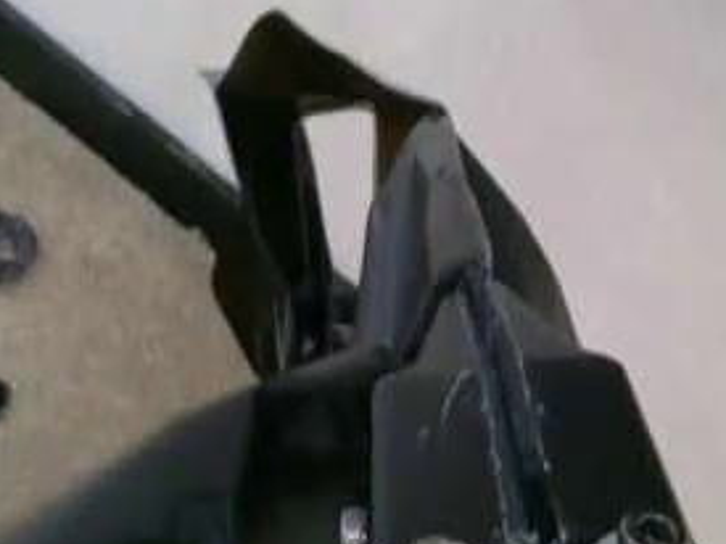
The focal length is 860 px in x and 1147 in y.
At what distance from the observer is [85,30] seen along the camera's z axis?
2.217ft

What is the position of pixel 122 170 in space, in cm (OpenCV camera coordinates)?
(-19.2, -6.0, 69.5)

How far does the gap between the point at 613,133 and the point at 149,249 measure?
1.181 ft

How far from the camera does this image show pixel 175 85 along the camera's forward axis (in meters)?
0.645

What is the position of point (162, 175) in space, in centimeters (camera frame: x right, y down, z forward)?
(-15.6, -5.5, 67.6)

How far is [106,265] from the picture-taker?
64.5cm

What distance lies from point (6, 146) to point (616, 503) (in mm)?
675

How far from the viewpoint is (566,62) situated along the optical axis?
18.58 inches

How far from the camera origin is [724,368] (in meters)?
0.480

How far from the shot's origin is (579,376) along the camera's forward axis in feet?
0.388

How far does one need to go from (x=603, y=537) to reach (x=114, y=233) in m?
0.606

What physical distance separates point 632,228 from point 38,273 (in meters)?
0.413

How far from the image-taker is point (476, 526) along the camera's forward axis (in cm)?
10.1

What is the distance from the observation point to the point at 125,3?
64.1cm

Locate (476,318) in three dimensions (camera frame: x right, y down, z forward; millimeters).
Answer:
(18, 5, 131)

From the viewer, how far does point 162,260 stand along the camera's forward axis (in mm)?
659
